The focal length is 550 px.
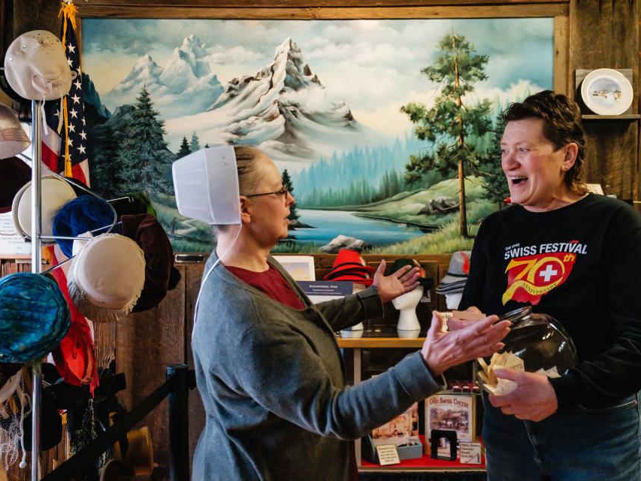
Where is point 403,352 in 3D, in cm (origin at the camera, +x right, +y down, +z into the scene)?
(49, 65, 317)

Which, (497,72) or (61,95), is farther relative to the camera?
(497,72)

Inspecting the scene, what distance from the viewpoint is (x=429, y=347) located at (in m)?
1.04

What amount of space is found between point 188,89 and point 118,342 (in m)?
1.49

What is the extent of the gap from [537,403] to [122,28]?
3.07 metres

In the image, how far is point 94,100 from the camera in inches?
128

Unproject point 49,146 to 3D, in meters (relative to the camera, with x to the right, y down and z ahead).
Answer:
(-1.38, -0.48, 2.83)

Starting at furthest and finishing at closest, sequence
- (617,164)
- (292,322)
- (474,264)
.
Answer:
1. (617,164)
2. (474,264)
3. (292,322)

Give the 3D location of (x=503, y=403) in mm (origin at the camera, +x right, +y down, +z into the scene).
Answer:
(415, 368, 1227)

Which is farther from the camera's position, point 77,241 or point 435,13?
point 435,13

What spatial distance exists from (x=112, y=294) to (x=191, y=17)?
85.1 inches

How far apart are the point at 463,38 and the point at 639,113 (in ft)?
3.48

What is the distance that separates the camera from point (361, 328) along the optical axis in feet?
9.37

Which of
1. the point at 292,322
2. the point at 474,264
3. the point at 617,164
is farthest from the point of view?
the point at 617,164

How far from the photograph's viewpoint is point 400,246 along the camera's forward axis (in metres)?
3.14

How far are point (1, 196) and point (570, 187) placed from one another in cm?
182

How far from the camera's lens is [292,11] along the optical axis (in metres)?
3.16

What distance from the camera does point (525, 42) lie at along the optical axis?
308cm

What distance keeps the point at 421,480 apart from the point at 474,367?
0.64 m

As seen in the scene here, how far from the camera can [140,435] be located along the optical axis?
2.84 m

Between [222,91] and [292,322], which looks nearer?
[292,322]

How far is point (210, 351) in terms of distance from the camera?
1171 mm

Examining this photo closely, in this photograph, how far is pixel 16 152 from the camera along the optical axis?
1.64m
